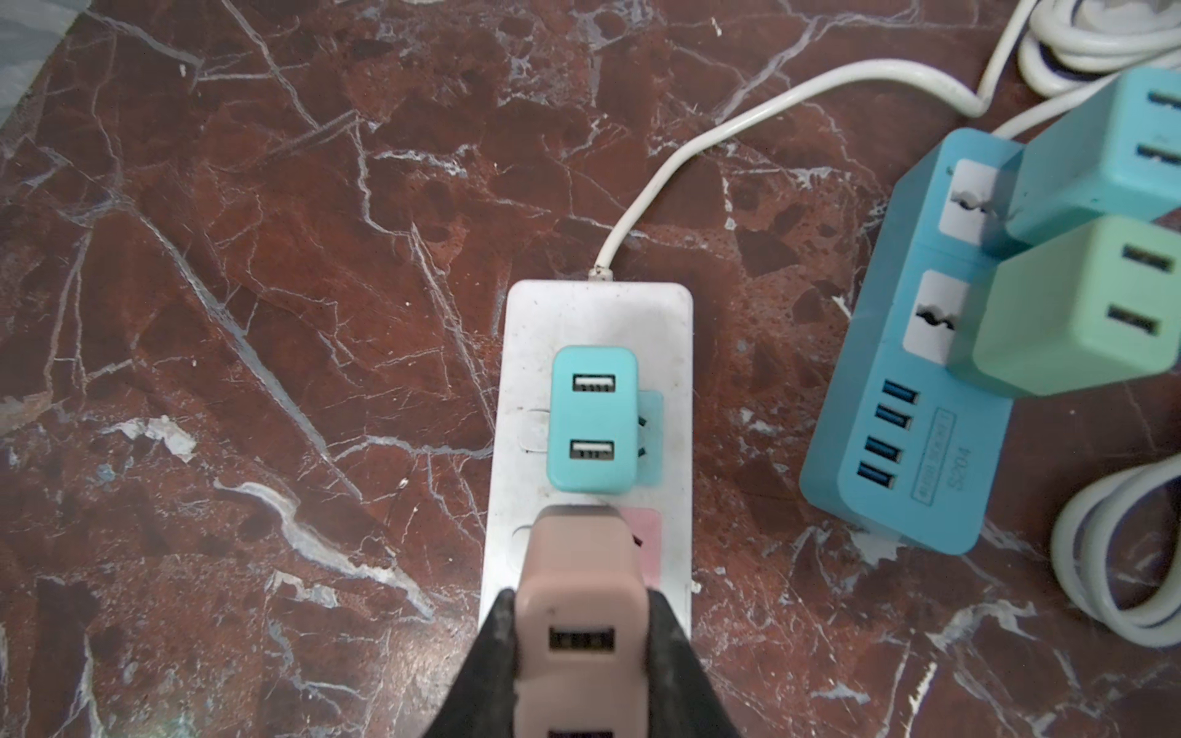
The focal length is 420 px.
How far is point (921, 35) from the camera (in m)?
0.22
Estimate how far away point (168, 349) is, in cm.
22.4
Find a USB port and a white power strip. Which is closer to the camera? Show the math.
USB port: at (584, 449), depth ≈ 12.0 cm
White power strip: at (637, 316), depth ≈ 17.2 cm
Comparison: 12.0 < 17.2
Answer: USB port
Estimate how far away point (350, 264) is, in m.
0.22
